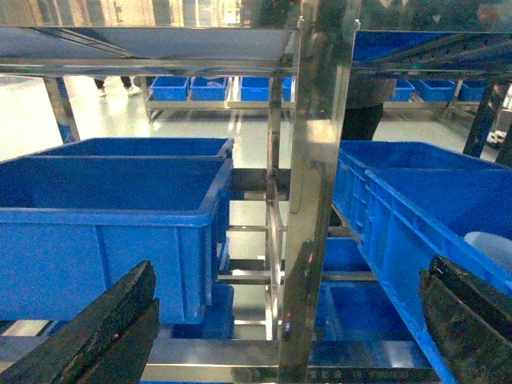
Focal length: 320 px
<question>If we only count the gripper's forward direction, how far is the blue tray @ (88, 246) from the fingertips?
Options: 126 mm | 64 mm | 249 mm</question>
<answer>249 mm</answer>
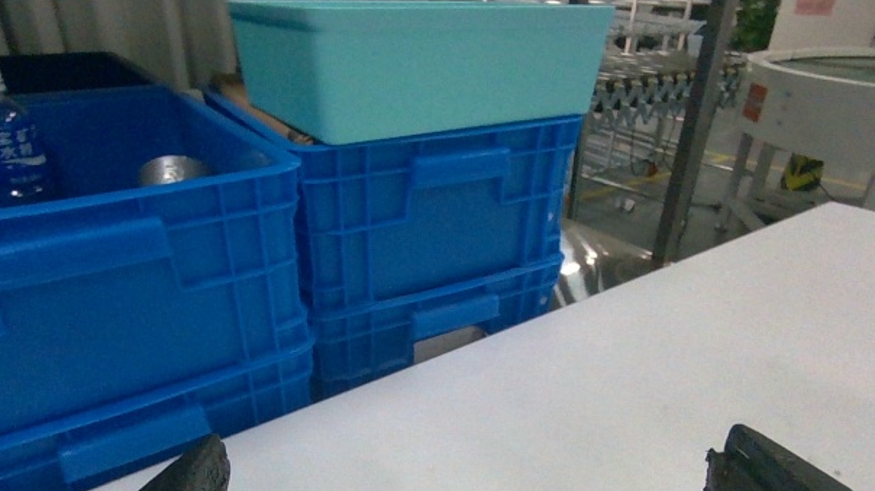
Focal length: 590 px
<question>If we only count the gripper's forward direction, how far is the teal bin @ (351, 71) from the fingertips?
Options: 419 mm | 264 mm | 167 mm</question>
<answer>419 mm</answer>
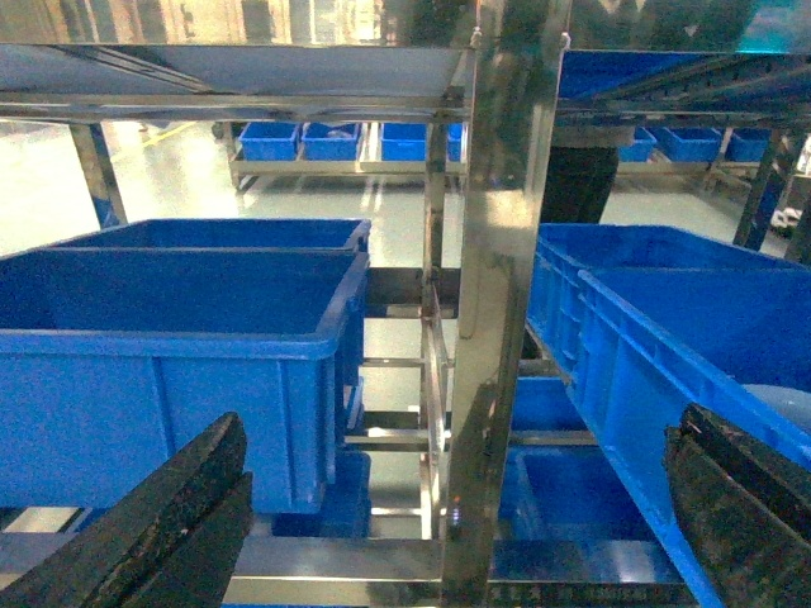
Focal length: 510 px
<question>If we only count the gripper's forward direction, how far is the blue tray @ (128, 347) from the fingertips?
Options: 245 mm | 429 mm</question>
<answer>245 mm</answer>
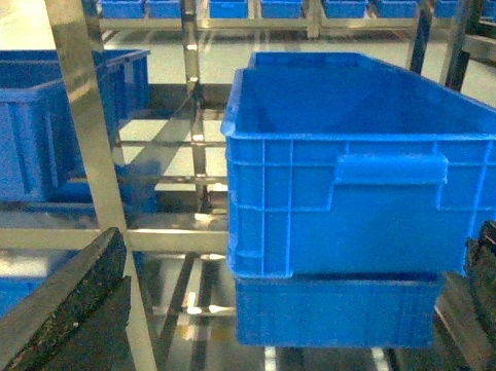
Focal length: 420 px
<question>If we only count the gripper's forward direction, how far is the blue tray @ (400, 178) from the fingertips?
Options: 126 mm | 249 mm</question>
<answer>249 mm</answer>
